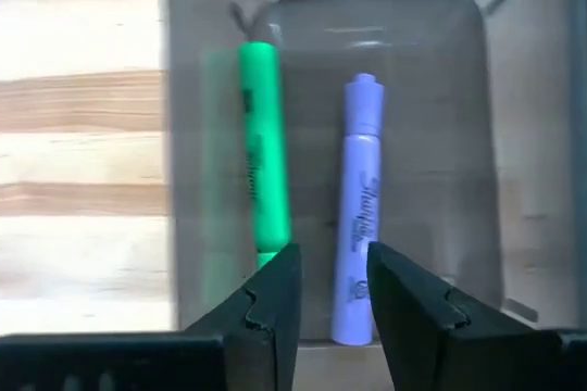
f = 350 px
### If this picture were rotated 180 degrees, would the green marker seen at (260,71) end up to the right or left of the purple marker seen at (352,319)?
Right

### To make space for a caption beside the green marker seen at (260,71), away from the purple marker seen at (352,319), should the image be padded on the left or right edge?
Left

